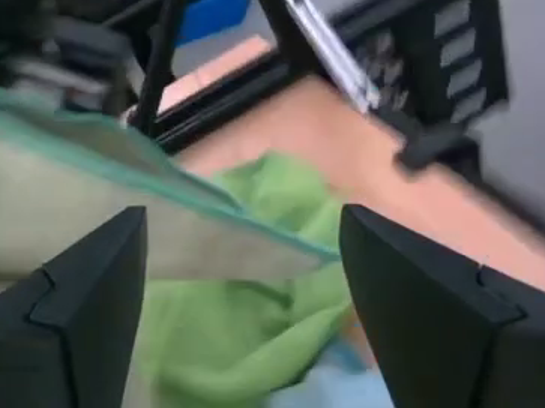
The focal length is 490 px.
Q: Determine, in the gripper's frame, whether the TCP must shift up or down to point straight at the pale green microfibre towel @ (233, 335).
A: down
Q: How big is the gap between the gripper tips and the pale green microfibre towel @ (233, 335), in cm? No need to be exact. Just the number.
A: 22
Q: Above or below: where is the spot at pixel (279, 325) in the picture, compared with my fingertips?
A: below
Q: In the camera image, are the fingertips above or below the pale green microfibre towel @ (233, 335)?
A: above
